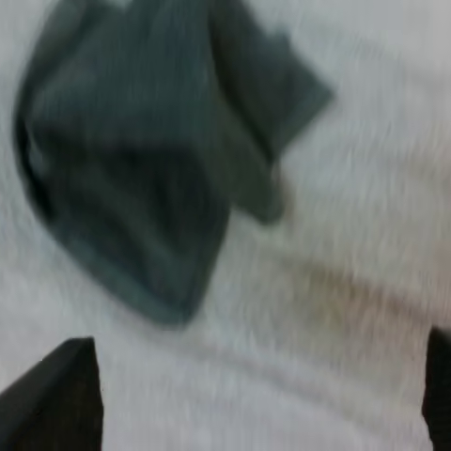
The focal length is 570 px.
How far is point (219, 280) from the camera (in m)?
0.28
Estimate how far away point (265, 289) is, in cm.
27.3
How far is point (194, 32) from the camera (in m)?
0.28
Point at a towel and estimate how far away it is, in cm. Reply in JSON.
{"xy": [147, 161], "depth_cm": 27.8}
